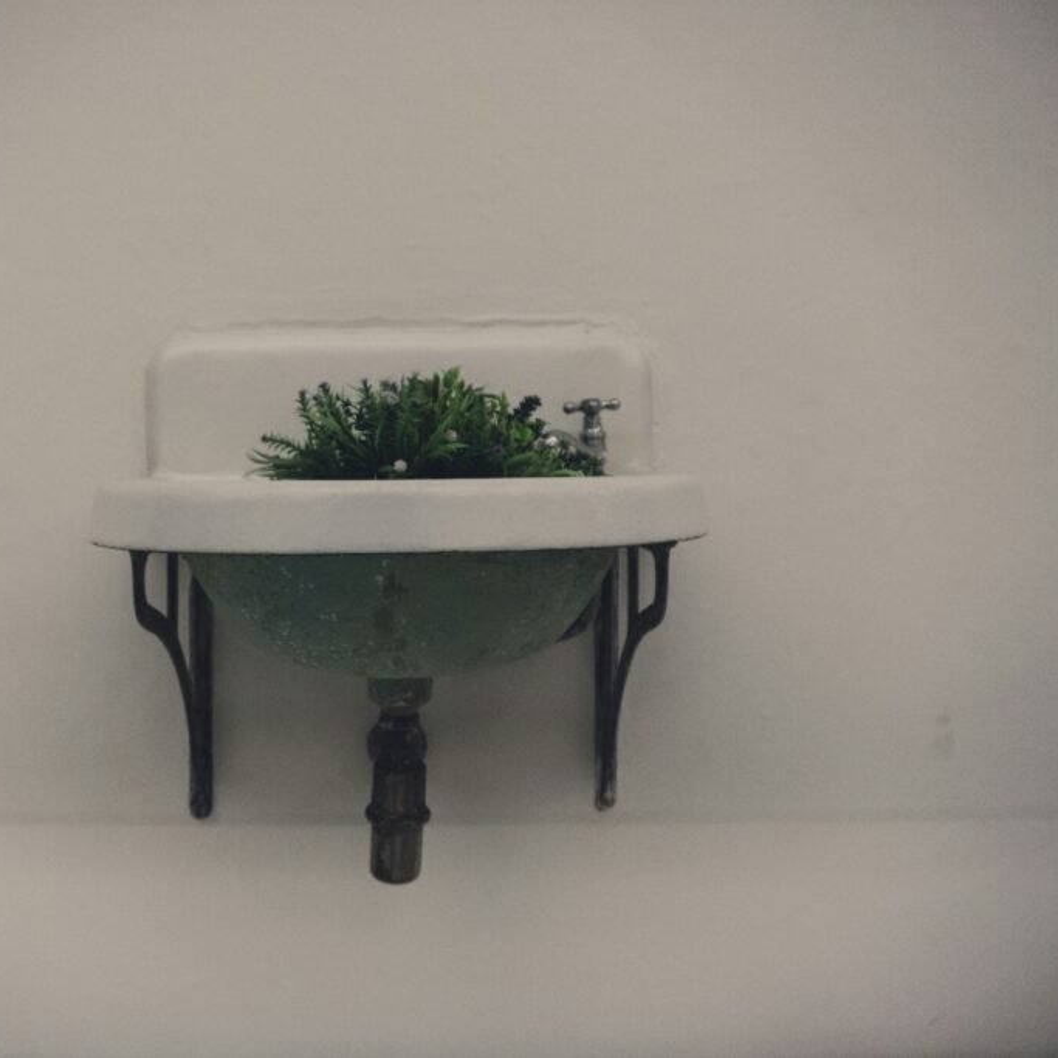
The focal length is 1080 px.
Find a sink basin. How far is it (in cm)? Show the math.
Location: (398, 559)
Edges: (98, 541), (704, 532)
Size in the image = √((704 − 98)² + (541 − 532)²) = 606 px
Physical size ≈ 43.6 cm
Depth = focal length × physical size / size in the image = 1080 × 43.6 / 606 = 77.7 cm
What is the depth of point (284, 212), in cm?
104.9
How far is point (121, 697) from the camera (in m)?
1.064
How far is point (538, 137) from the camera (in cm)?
104.7
